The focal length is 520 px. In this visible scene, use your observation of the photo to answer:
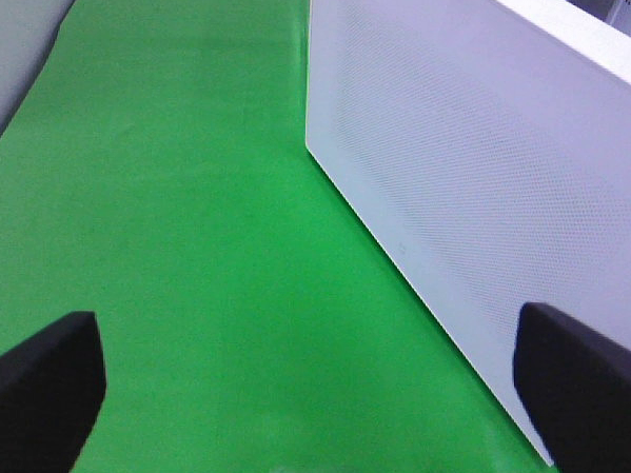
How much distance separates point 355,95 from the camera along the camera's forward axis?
383 mm

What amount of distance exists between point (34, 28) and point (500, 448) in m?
0.685

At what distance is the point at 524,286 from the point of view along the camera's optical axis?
294 millimetres

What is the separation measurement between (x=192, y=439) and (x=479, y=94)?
27.6 centimetres

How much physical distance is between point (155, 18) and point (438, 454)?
62.1cm

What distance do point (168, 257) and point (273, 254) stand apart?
3.49 inches

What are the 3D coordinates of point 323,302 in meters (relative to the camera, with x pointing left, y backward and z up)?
(-0.007, -0.413, -0.052)

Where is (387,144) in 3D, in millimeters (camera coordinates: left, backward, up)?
(-51, -368, 65)

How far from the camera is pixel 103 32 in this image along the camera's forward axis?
0.662 metres

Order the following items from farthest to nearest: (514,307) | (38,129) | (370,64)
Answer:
(38,129), (370,64), (514,307)

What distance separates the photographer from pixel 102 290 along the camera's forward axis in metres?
0.419

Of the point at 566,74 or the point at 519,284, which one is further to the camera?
the point at 519,284

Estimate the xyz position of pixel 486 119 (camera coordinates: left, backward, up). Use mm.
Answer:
(-89, -272, 61)

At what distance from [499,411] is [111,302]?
0.296 meters

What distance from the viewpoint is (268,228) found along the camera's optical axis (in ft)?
1.508

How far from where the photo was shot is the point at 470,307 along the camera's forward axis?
1.148ft

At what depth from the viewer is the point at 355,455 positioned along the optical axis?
1.126 feet

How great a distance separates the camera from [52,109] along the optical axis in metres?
0.561

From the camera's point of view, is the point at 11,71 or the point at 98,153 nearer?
the point at 98,153

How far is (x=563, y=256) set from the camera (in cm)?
26.0

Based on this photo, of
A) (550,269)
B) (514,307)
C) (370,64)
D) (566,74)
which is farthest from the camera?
(370,64)

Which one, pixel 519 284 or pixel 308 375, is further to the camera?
pixel 308 375

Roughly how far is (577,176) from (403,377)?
0.198 metres
